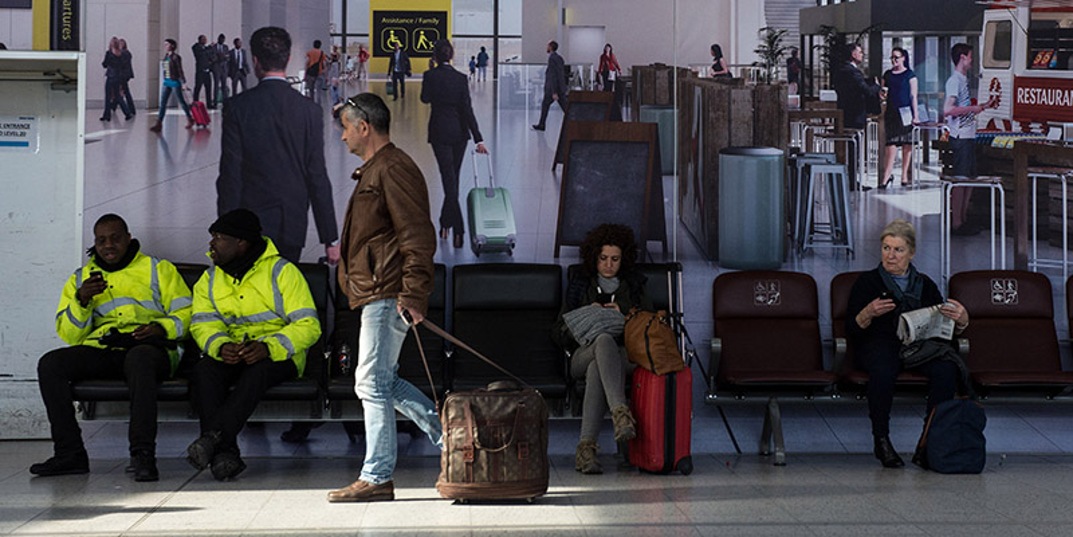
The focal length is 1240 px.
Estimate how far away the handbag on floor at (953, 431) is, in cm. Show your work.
Endpoints: (956, 398), (956, 474)
Actual size ~ 33.3 cm
Apparent size = 474 - 398 = 76 px
Depth = focal length * actual size / apparent size = 1240 * 33.3 / 76 = 543.3 cm
